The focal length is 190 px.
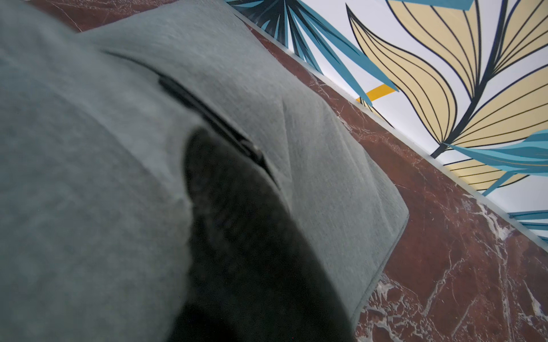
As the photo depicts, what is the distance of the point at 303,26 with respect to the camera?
30.7cm

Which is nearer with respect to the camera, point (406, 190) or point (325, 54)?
point (406, 190)

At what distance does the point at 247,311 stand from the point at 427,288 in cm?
29.0

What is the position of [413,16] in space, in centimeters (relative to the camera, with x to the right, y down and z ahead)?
(17.6, -17.4, 23.4)

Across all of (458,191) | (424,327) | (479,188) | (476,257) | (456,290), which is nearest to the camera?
(424,327)

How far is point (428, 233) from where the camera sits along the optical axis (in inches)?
10.69

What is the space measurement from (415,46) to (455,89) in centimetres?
8.1

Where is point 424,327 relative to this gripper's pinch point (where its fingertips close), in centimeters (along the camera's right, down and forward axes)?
(18.3, 12.5, 13.2)

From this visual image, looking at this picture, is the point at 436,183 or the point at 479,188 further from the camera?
the point at 479,188

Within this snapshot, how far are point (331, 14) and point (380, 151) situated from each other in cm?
20.0

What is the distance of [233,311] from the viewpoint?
0.068 m

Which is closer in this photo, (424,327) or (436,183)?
(424,327)

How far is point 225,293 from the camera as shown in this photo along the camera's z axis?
0.072 m

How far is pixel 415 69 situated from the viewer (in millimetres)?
270

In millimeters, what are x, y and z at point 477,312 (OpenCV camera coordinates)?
(272, 175, 251)

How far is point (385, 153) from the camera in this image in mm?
299

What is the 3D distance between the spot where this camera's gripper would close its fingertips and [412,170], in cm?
30.9

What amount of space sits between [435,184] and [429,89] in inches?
5.37

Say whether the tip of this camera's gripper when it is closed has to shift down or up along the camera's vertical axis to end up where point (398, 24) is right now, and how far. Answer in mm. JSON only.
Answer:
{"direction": "up", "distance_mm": 224}

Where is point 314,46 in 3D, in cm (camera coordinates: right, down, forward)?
(7.4, -19.0, 31.9)

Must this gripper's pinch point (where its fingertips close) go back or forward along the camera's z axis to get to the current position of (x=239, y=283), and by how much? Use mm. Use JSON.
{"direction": "back", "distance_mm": 22}

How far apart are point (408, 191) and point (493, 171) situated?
6.29 inches

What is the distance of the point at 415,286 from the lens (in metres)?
0.242

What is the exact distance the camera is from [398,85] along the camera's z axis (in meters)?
0.297

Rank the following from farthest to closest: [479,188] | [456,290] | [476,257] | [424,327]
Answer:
[479,188] > [476,257] > [456,290] > [424,327]

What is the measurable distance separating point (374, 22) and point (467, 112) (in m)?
0.179

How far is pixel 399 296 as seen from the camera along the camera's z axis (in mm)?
232
